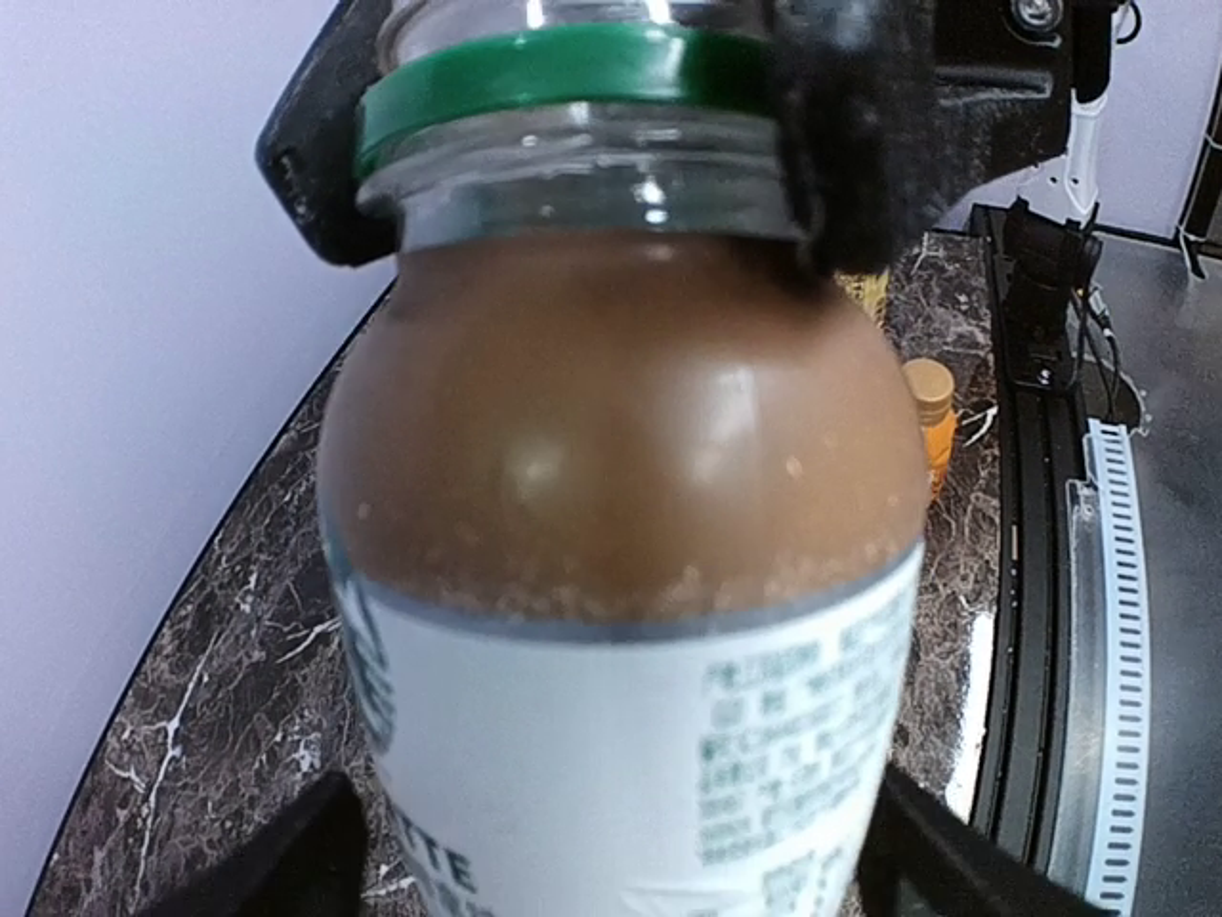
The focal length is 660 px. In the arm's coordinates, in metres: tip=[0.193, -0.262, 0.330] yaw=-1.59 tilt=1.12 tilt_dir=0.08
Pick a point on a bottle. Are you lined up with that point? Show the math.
Bottle: at (930, 383)
Where the gripper would land if it went straight down: (611, 807)
Offset right in the picture ≈ 0.174 m
Offset up in the picture ≈ 0.260 m
Picture right, in the arm's axes = (cos(yaw), sin(yaw)) = (cos(-1.59), sin(-1.59)) = (-0.019, -1.000)
Picture up, in the arm's axes = (-sin(yaw), cos(yaw)) = (1.000, -0.019)
Move = offset right * picture right + offset up * picture up = 0.174 * (-0.019, -1.000) + 0.260 * (1.000, -0.019) = (0.257, -0.179) m
Target = tip + move = (0.193, -0.262) + (0.257, -0.179) = (0.450, -0.441) m
Length of the move = sqrt(0.257^2 + (-0.179)^2) = 0.313 m
Lined up (within 0.02 m)? 0.313 >= 0.02, so no
